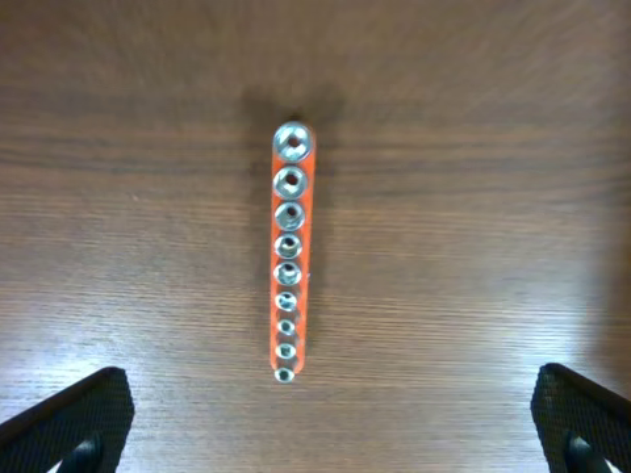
In the depth comparison of point (234, 19) and point (301, 379), the closer one is point (234, 19).
In camera coordinates, point (521, 330) has a depth of 21cm.
Looking through the camera, point (154, 289) is about 21cm away.
Point (421, 116) and point (301, 379) sit about 14cm from each other.
Along the camera's viewing axis, point (421, 116) is 19cm out.
The image puts point (446, 47) at a depth of 18cm.
The camera sees point (104, 243) at a depth of 21cm.
